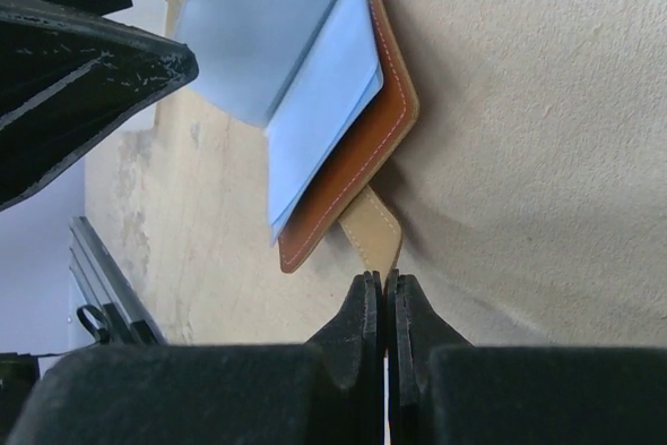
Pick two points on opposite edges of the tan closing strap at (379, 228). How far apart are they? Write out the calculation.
Real size ≈ 1.8 cm
Edges: (353, 244), (396, 219)
Apparent size = √((396 − 353)² + (244 − 219)²) = 50 px
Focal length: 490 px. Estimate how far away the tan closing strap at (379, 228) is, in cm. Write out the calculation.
Distance from the camera = focal length × real size ÷ apparent size = 490 × 1.8 ÷ 50 = 17.6 cm
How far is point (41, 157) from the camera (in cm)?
15.2
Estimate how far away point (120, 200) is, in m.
0.481
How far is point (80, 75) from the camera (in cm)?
15.0
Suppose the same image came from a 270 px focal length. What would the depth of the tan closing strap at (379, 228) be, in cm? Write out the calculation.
Distance from the camera = focal length × real size ÷ apparent size = 270 × 1.8 ÷ 50 = 9.7 cm
